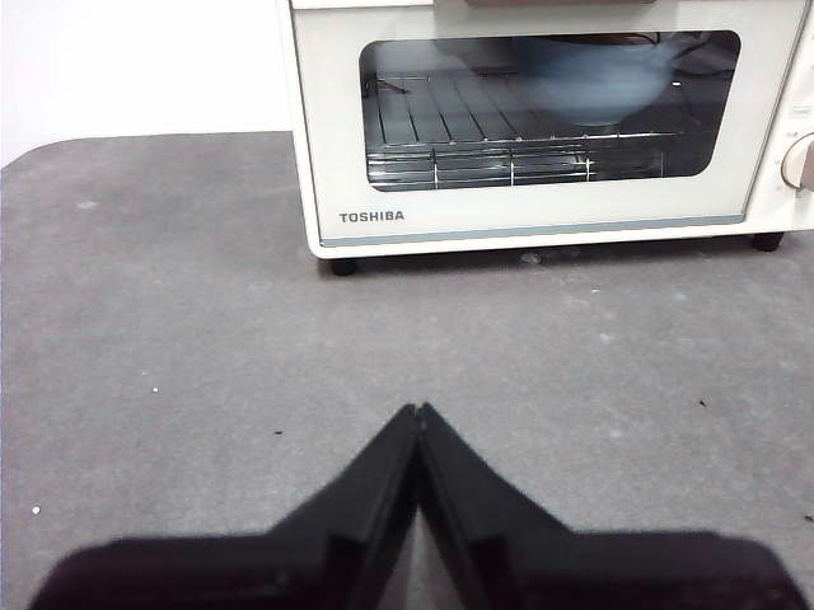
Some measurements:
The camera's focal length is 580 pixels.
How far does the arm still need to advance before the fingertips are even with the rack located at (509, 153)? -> Around 25.6 cm to go.
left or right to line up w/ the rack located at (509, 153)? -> It's right for the rack located at (509, 153).
